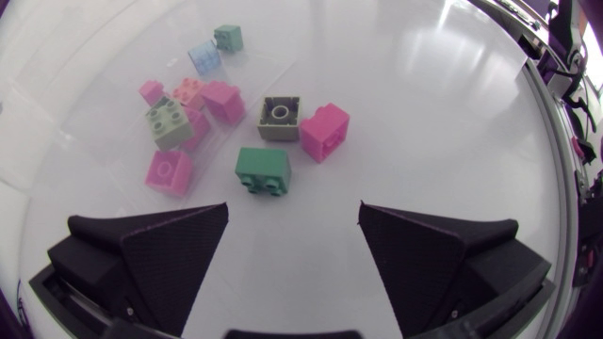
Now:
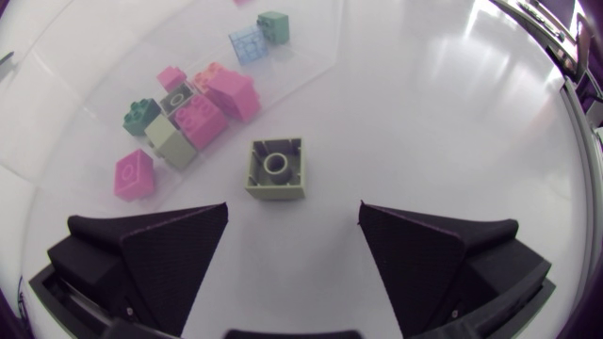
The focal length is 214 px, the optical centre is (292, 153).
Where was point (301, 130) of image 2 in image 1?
hidden
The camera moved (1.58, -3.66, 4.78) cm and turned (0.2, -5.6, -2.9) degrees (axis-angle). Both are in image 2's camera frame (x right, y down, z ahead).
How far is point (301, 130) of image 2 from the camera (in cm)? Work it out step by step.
In image 1: hidden, so can't triangulate
Depth by eye ≈ 15.2 cm
